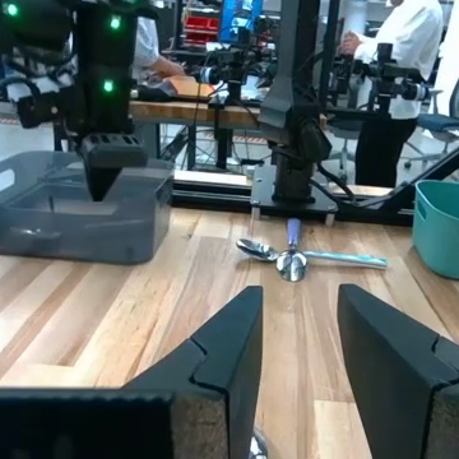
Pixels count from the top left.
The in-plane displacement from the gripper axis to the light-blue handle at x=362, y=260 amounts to 10.1 centimetres right and 14.3 centimetres down.
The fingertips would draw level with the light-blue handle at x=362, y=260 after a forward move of 35.3 centimetres.
